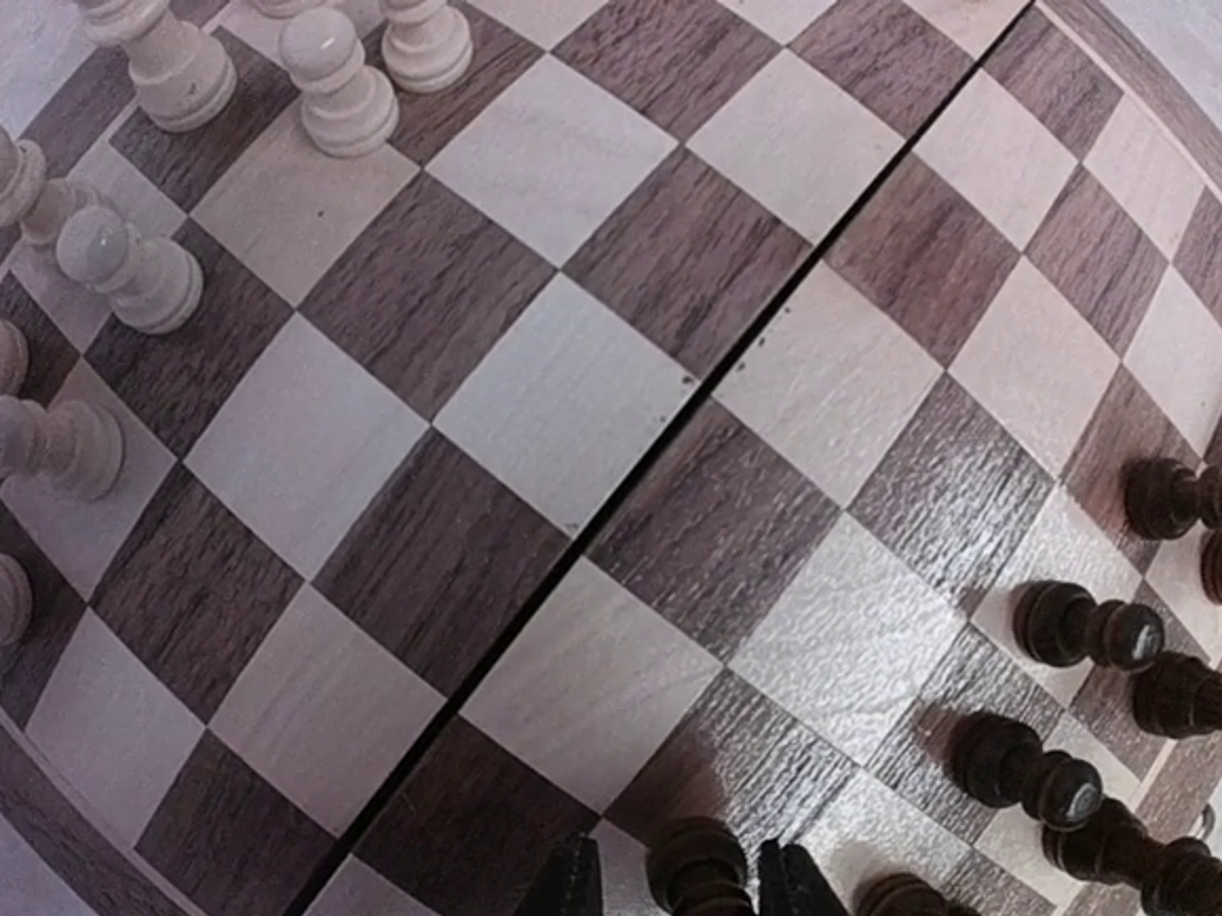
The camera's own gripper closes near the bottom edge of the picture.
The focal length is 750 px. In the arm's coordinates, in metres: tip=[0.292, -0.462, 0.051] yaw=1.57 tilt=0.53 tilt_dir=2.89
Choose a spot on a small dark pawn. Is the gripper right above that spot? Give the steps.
Small dark pawn: pixel (697, 864)
Spot straight below the gripper: (678, 877)
Gap right in the image ≈ 0.003 m
Gap up in the image ≈ 0.001 m
Image right, in the arm's axes = (cos(yaw), sin(yaw)) = (cos(1.57), sin(1.57)) = (0.001, 1.000)
Image up, in the arm's axes = (-sin(yaw), cos(yaw)) = (-1.000, 0.001)
Move = gap right · image right + gap up · image up = 0.003 · (0.001, 1.000) + 0.001 · (-1.000, 0.001) = (-0.001, 0.003) m
New position = tip + move = (0.292, -0.462) + (-0.001, 0.003) = (0.291, -0.459) m
Length of the move = √((-0.001)² + 0.003²) = 0.003 m
Lined up (within 0.02 m)? 0.003 < 0.02, so yes
